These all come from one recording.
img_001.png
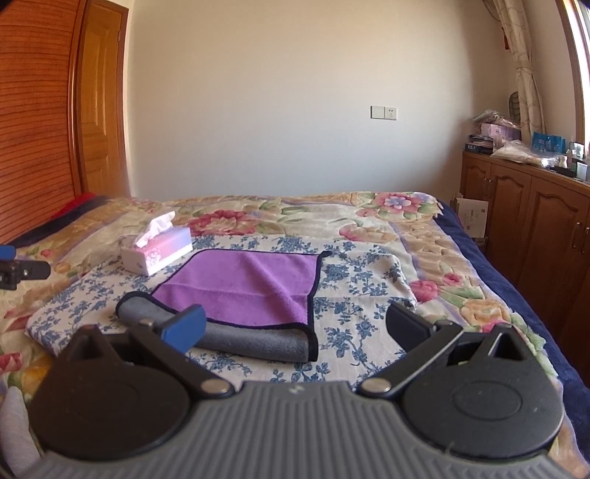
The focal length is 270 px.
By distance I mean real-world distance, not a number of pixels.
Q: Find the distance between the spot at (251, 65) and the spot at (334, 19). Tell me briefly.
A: Around 0.63 meters.
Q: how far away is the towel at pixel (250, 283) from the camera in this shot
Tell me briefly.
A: 0.46 meters or so.
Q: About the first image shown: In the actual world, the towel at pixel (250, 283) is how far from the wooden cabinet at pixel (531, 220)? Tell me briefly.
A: It's about 1.20 meters.
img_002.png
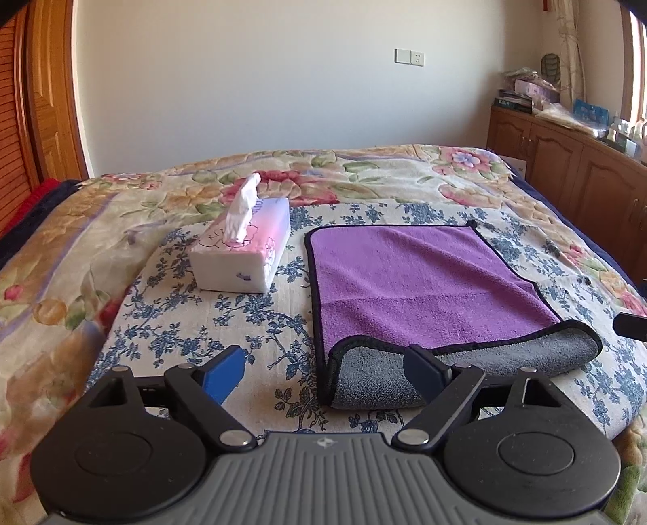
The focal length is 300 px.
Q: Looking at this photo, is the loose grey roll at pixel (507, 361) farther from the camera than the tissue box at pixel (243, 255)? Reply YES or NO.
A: NO
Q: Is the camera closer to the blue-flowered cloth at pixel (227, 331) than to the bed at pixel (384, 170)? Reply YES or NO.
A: YES
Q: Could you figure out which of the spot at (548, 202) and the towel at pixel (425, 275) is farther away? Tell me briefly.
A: That's the spot at (548, 202).
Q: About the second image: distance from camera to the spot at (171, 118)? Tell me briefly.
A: Maybe 1.30 meters.
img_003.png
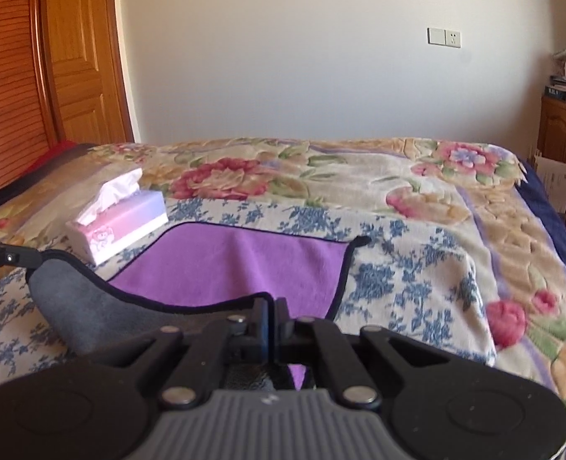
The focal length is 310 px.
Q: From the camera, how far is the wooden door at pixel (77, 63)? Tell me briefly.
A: I'd estimate 1.30 meters.
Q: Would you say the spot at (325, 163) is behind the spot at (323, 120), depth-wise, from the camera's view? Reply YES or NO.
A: NO
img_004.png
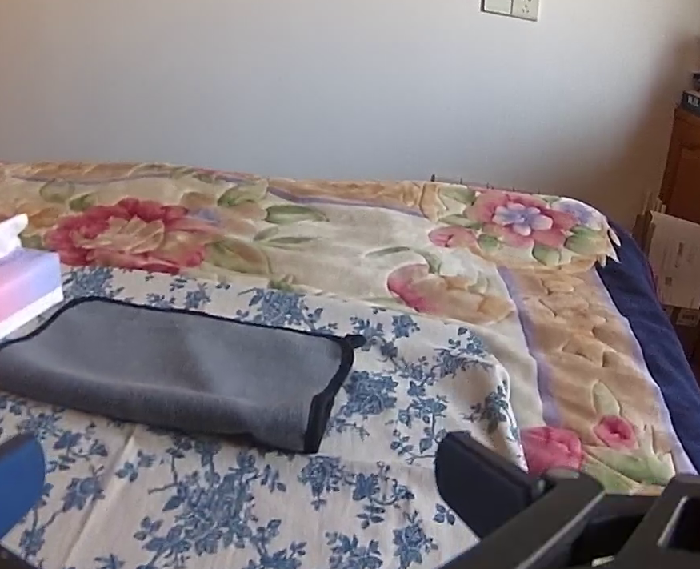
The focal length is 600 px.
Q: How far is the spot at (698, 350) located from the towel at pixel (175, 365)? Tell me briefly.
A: 1.42 meters or so.
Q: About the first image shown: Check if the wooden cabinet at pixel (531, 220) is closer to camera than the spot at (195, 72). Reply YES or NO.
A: YES
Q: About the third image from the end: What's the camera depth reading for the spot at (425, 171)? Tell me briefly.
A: Around 0.76 meters.
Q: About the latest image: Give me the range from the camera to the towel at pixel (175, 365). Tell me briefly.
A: 0.48 meters from the camera.
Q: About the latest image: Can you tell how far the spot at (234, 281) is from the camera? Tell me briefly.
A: The spot at (234, 281) sits about 0.68 meters away.
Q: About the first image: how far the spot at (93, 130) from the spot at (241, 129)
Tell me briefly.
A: Approximately 1.09 meters.
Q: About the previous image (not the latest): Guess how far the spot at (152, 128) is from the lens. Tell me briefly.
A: Somewhere near 1.86 meters.
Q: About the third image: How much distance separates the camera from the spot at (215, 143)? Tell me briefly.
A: Roughly 0.95 meters from the viewpoint.
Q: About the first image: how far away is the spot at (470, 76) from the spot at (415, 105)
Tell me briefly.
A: 0.51 meters or so.
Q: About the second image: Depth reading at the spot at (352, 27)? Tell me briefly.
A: It's 1.13 meters away.
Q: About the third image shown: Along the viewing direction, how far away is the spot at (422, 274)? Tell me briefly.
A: Roughly 0.34 meters from the viewpoint.
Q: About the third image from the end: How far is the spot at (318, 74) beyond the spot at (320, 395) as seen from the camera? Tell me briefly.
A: by 1.07 meters
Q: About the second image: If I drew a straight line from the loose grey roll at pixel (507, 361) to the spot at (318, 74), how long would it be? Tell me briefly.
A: Best guess: 1.57 meters.
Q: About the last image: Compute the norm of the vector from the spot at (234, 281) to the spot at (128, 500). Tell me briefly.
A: 0.36 meters
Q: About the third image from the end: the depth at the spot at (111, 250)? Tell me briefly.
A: It's about 0.45 meters away.
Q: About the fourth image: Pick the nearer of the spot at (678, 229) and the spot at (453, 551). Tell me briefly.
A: The spot at (453, 551), by the look of it.
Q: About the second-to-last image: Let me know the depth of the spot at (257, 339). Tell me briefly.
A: Somewhere near 0.09 meters.
